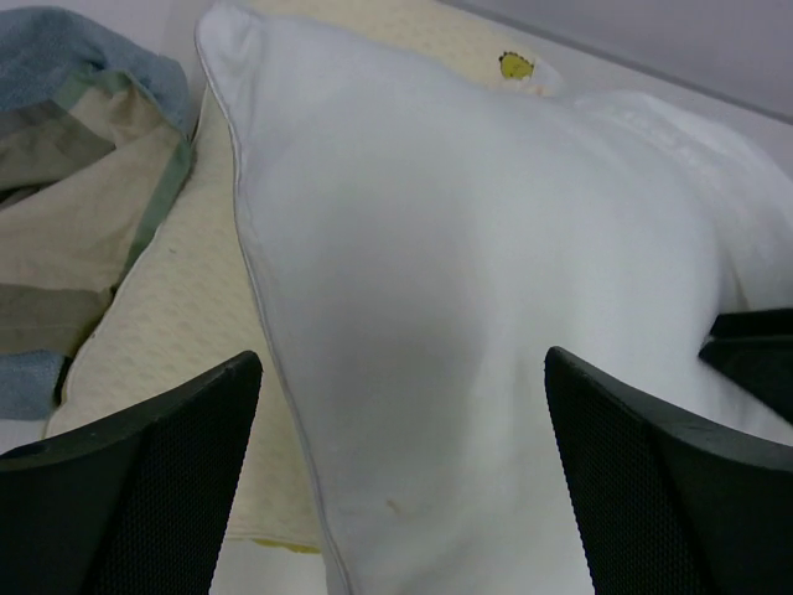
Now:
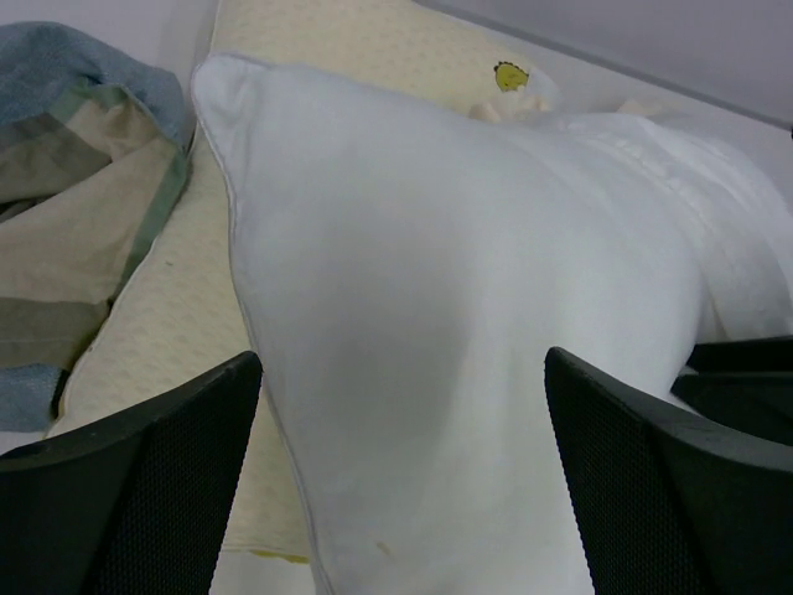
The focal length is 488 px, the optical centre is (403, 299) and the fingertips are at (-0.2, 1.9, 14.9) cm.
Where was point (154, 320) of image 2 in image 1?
[157, 307]
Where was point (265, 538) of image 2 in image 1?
[268, 527]
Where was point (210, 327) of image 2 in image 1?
[213, 315]
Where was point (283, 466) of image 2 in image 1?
[286, 454]
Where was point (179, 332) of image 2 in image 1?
[182, 319]
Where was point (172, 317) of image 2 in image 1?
[176, 305]
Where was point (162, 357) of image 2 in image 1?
[165, 344]
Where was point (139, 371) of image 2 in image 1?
[142, 357]
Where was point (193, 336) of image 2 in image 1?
[197, 323]
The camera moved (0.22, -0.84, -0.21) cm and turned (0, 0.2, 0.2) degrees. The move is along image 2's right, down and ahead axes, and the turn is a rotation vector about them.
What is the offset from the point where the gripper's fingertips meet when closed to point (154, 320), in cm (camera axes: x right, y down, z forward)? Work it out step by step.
In image 1: (157, 307)
Lens distortion: small
With the camera's turn undone = (157, 307) rotated by (0, -0.2, -0.2) degrees = (155, 308)
Disparity in y = 308 - 320 = -12 px
Pixels from centre = 308 - 299 = 9 px
Depth = (focal length · move down - pixels from centre · move ahead) / disparity = (488 · (-0.84) - 9 · (-0.21)) / (-12) = (-409.92 - (-1.89)) / (-12) = -408.03 / (-12) = 34.0 cm
Right of the camera ≈ -17.6 cm
Down from the camera ≈ 1.5 cm
From the fingertips = (right, down, depth) - fingertips = (-17.6, 1.5, 34.0) - (-0.2, 1.9, 14.9) = (-17.4, -0.4, 19.1) cm
Would closing now pinch that exact spot? no
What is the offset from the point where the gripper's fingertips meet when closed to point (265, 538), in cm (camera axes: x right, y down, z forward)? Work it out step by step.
In image 1: (268, 527)
Lens distortion: small, but the point shifts too little to triangulate reliably
Estimated depth ≈ 33.5 cm
Right of the camera ≈ -9.6 cm
Down from the camera ≈ 16.6 cm
From the fingertips = (right, down, depth) - fingertips = (-9.6, 16.6, 33.5) - (-0.2, 1.9, 14.9) = (-9.4, 14.7, 18.6) cm
Would closing now pinch that exact spot? no
